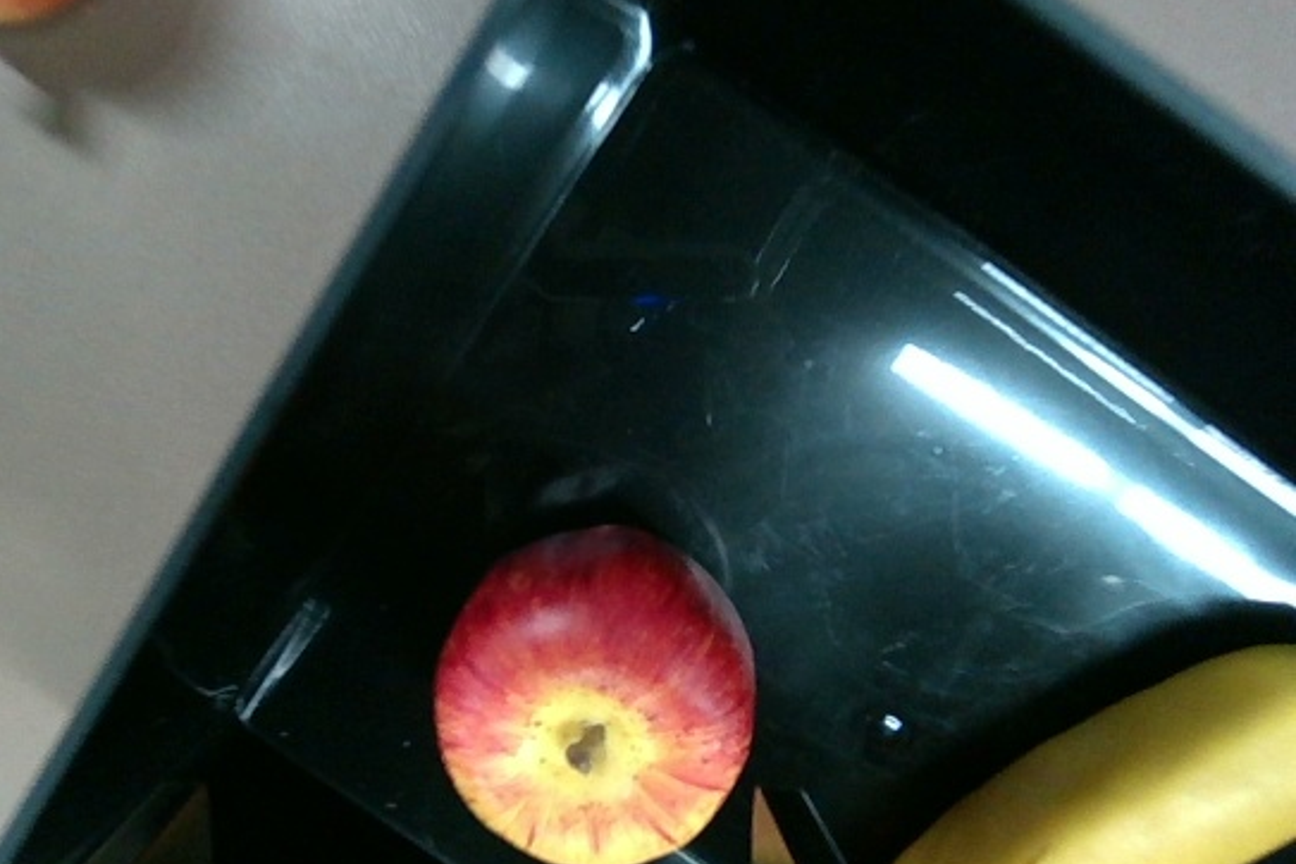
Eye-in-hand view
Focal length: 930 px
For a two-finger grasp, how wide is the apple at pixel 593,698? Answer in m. 0.064 m
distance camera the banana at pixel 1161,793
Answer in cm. 20.2 cm
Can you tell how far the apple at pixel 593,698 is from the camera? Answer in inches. 7.1 in
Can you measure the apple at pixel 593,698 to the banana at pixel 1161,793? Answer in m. 0.132 m
